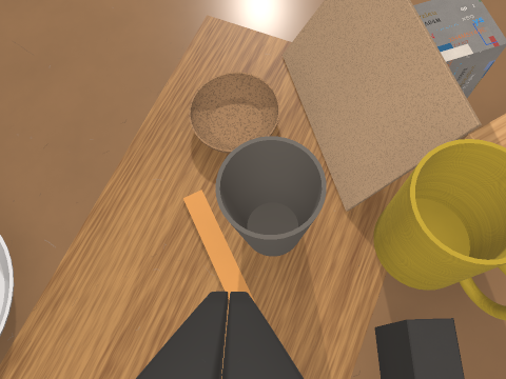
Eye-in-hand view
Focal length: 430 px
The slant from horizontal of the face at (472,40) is 0°.
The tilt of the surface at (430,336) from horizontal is 0°.
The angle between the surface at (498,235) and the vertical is 0°.
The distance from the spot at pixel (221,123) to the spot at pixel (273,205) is 3.9 in.
